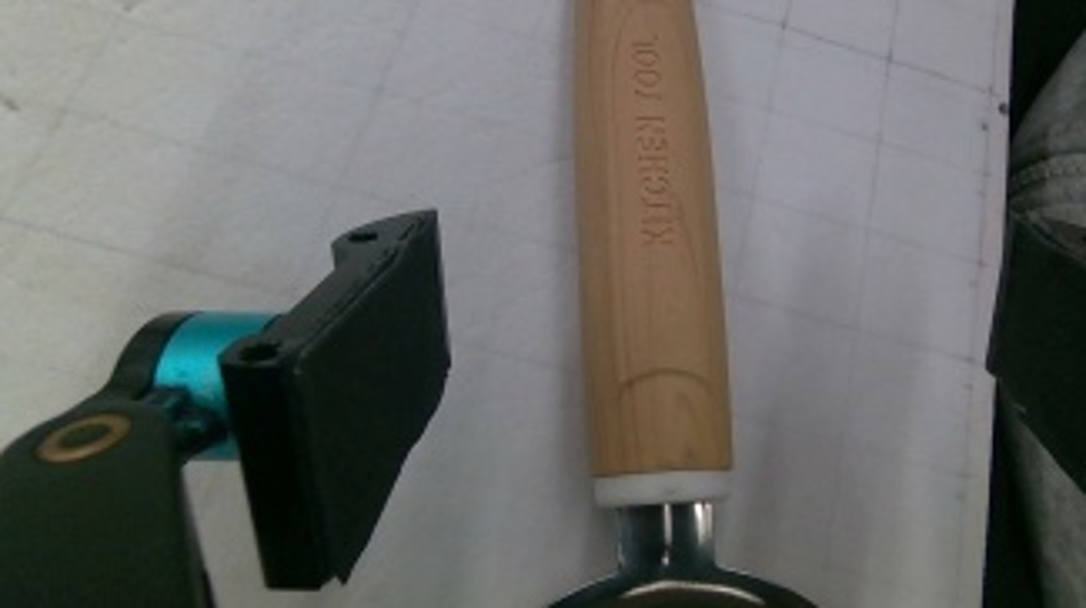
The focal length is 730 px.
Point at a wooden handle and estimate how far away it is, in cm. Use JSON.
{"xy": [649, 168], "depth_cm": 11.7}
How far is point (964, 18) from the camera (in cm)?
16.1
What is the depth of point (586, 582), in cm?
11.2
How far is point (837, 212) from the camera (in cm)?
14.0
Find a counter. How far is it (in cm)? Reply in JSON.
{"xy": [155, 18], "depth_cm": 13.1}
